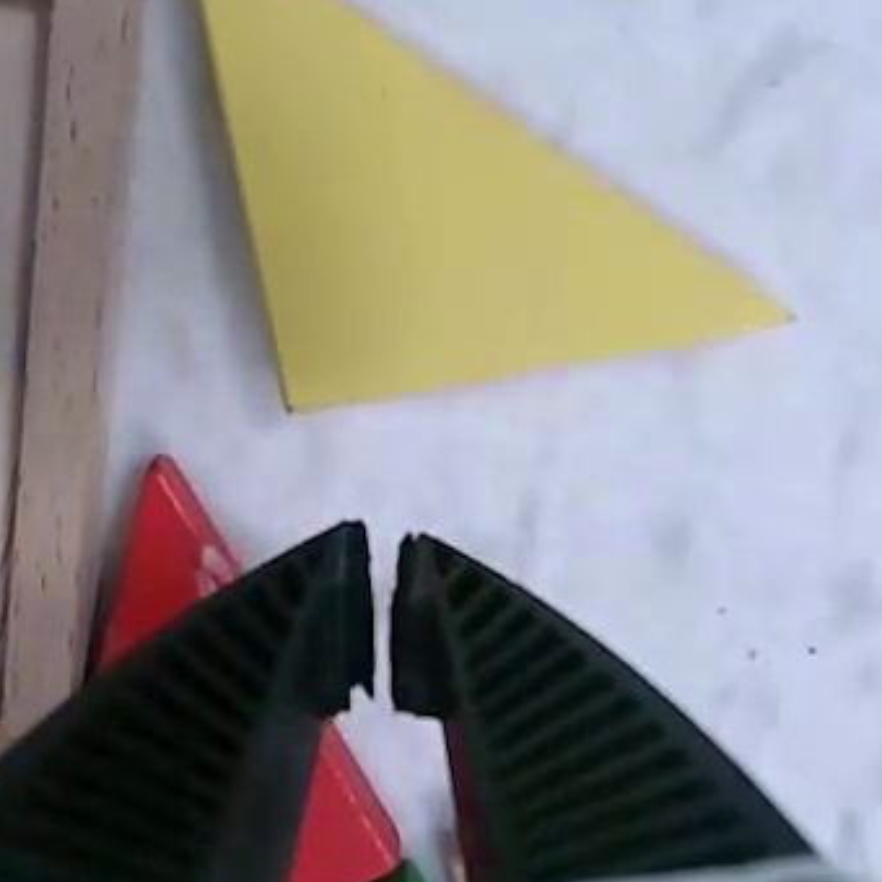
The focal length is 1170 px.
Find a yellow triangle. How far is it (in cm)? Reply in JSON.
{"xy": [439, 250], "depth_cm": 15.6}
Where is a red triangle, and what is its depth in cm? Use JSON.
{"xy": [180, 559], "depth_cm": 16.5}
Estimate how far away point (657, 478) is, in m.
0.17
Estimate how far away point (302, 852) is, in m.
0.17
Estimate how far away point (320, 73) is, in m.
0.15
